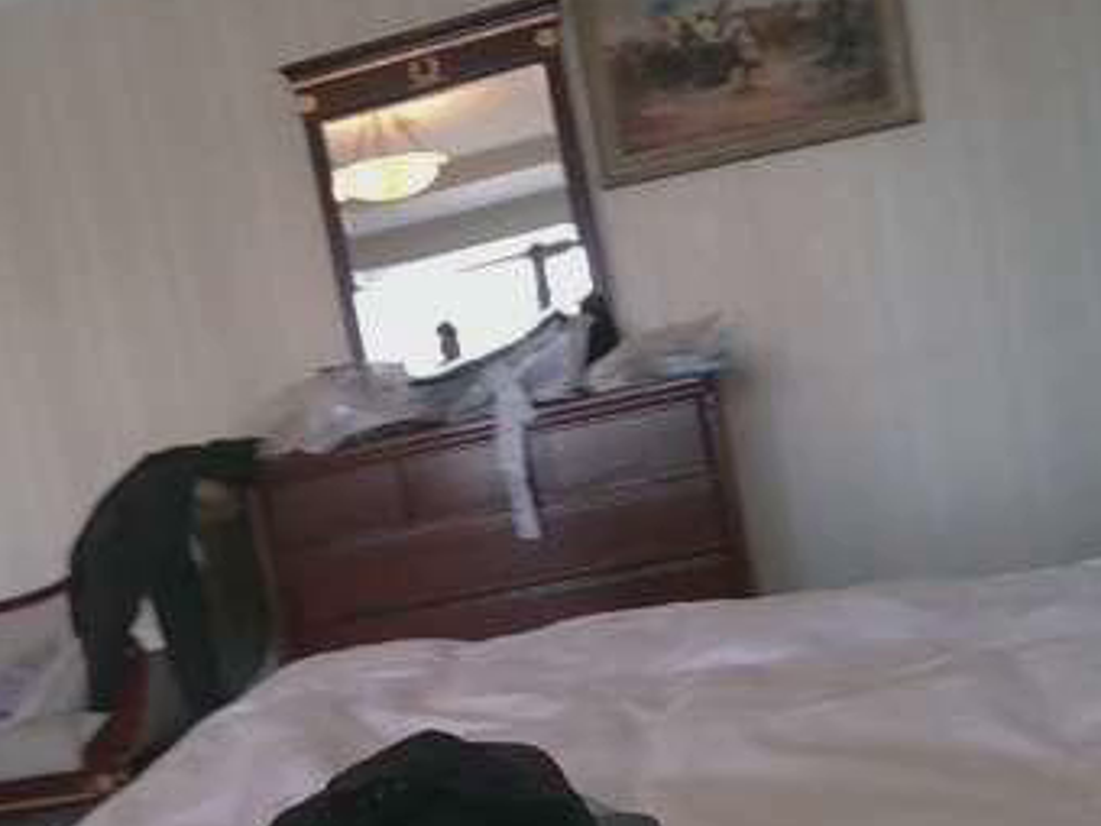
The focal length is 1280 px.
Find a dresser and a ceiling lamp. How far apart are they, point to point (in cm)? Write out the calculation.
Dresser: at (386, 536), depth ≈ 302.5 cm
Ceiling lamp: at (393, 170), depth ≈ 332.5 cm
Difference across the image ≈ 96.2 cm
Depth difference = 332.5 - 302.5 = 30.0 cm
Straight-line distance = √(difference across the image² + depth difference²) = √(96.2² + 30.0²) = 100.8 cm
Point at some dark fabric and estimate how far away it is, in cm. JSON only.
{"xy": [134, 558], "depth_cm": 277.8}
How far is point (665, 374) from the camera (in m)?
2.840
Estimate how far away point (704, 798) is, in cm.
81.5
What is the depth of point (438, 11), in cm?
328.7
